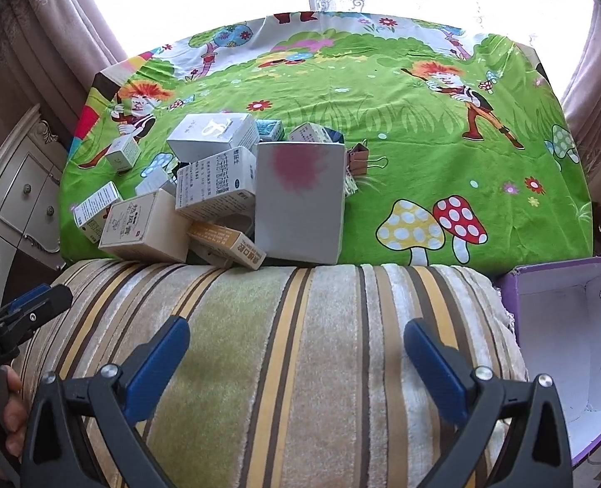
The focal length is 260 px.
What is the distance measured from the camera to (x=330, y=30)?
0.442 metres

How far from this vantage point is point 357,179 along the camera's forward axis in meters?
0.252

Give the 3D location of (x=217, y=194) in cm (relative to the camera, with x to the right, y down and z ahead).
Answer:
(-6.3, -3.8, 18.5)

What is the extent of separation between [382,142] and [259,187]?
169 mm

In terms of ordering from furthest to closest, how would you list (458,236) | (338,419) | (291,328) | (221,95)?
1. (221,95)
2. (458,236)
3. (291,328)
4. (338,419)

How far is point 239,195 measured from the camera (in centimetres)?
18.7

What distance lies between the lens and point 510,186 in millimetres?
222

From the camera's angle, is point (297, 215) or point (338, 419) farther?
point (297, 215)

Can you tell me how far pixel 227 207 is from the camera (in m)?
0.199

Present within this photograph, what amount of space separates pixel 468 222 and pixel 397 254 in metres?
0.087

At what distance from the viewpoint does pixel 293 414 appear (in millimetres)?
89

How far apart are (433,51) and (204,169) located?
1.792ft

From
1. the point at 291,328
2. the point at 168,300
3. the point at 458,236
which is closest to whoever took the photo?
the point at 291,328

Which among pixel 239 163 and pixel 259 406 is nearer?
pixel 259 406

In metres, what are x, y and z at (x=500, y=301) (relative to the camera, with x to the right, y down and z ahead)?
(0.149, 0.043, 0.145)

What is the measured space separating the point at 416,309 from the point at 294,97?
0.338 m

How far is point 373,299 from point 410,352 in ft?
0.144

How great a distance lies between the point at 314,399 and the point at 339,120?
0.307 m

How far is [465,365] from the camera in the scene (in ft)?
0.229

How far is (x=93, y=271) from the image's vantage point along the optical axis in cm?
18.9

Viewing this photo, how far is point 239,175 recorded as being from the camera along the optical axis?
0.182 metres

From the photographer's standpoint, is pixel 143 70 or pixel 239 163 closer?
pixel 239 163

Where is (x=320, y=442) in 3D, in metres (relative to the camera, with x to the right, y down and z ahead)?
(0.008, 0.078, 0.078)
